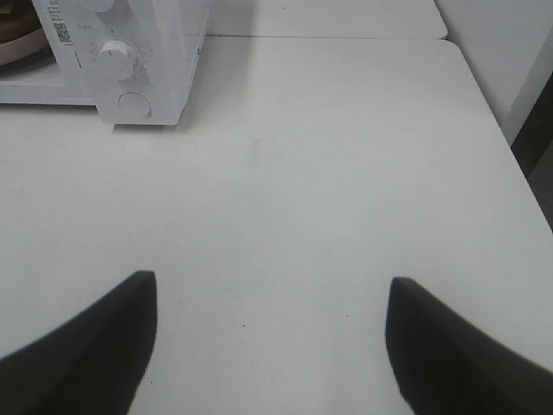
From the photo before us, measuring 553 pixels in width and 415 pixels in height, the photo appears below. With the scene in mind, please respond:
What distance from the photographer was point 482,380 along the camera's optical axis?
0.077m

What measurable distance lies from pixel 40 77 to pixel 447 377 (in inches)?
22.22

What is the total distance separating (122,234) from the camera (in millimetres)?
433

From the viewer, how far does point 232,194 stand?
0.467 metres

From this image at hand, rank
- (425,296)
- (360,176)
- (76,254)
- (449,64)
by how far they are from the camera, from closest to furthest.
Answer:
(425,296), (76,254), (360,176), (449,64)

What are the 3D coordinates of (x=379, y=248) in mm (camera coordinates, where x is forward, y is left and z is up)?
(416, -99, -55)

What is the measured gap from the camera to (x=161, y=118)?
1.695ft

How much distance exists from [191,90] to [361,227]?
31.2 cm

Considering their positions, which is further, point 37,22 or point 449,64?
point 449,64

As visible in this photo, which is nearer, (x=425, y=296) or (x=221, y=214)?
(x=425, y=296)

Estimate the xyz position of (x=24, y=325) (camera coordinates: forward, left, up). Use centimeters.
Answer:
(37.1, 21.5, -11.4)

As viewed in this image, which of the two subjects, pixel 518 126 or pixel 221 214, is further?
pixel 518 126

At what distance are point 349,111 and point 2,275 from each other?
0.421 m

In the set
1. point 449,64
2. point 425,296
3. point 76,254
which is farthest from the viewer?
point 449,64

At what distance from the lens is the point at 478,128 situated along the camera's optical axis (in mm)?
532

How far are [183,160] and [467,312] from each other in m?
0.333

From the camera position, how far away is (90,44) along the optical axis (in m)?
0.446

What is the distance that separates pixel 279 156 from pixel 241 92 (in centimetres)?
13.7

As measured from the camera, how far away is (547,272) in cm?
39.7

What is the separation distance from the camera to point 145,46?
0.447m

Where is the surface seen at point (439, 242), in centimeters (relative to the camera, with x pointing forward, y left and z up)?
(42.1, -15.8, -4.9)

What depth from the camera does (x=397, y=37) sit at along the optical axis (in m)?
0.674
